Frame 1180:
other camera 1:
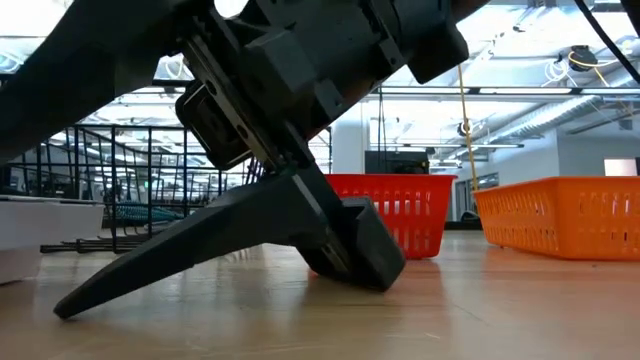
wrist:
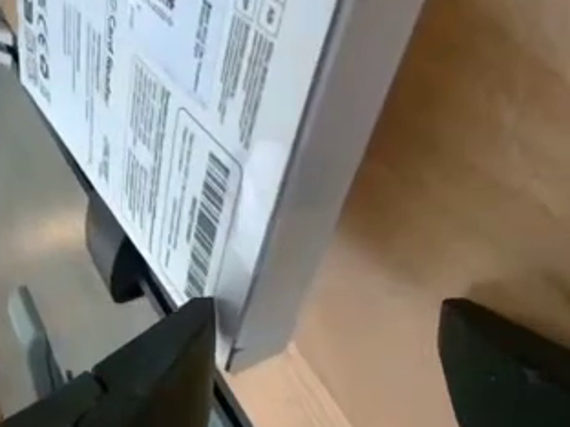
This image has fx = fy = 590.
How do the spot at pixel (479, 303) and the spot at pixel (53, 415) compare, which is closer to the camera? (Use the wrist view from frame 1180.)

spot at pixel (53, 415)

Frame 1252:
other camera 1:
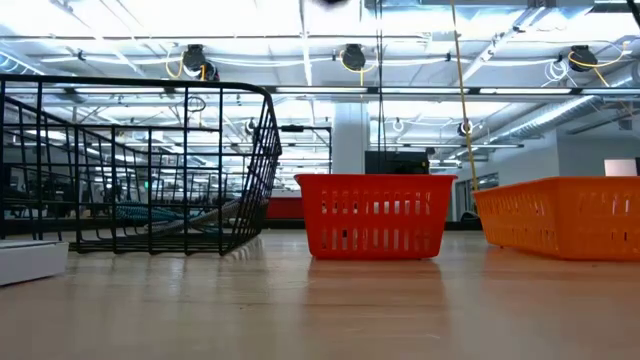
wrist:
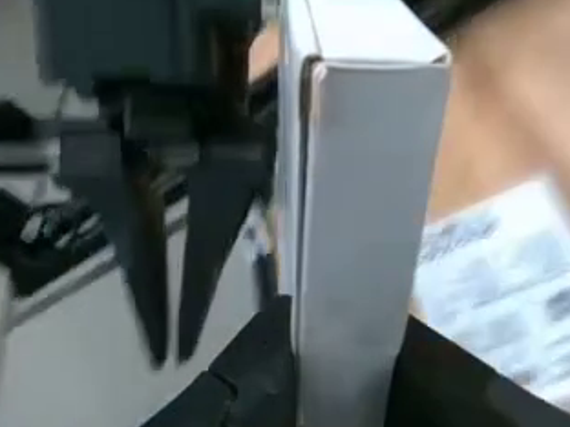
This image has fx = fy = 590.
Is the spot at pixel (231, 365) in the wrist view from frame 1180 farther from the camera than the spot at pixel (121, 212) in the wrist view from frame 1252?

No.

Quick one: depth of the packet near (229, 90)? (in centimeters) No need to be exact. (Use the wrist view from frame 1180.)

9

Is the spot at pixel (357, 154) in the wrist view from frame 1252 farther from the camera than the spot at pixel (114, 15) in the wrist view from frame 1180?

No.

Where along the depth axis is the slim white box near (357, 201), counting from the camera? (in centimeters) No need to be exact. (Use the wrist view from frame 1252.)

7

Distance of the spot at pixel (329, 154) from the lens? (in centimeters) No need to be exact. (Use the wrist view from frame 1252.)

7

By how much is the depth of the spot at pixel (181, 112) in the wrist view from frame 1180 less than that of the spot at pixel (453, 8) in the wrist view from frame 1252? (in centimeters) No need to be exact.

33

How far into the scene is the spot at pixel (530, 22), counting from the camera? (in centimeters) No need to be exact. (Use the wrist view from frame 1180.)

8

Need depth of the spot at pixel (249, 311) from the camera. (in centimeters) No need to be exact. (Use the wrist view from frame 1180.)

10

